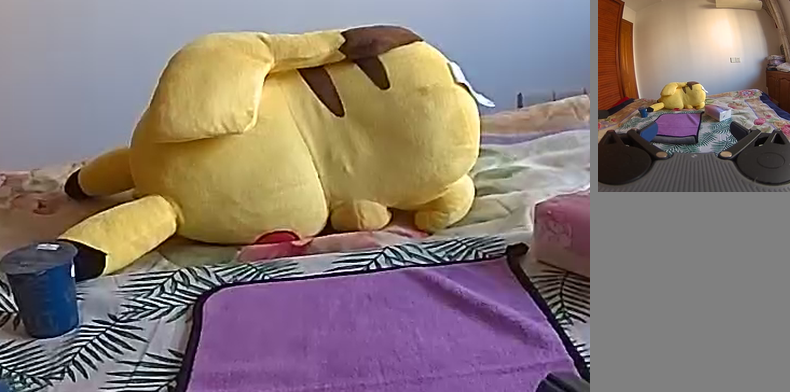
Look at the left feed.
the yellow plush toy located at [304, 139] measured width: 0.210 metres.
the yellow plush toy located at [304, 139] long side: 0.370 metres.
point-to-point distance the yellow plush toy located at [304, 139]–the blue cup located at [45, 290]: 0.326 metres.
